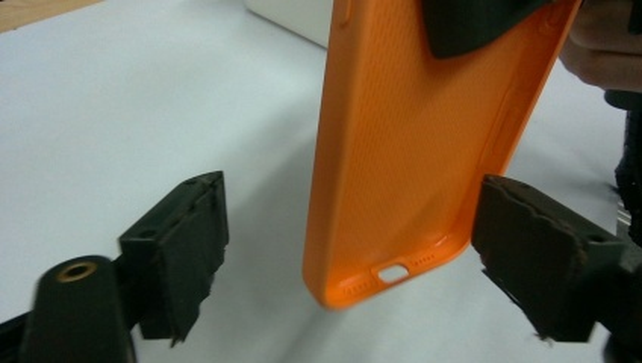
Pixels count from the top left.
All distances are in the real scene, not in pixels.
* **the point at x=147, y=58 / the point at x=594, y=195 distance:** 39.3 centimeters
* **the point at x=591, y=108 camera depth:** 33.7 centimeters
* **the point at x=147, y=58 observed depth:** 28.9 centimeters
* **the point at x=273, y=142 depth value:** 24.8 centimeters
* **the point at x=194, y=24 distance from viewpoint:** 33.0 centimeters
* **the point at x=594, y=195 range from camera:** 26.2 centimeters
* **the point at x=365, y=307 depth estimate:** 18.4 centimeters
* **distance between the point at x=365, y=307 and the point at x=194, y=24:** 31.2 centimeters
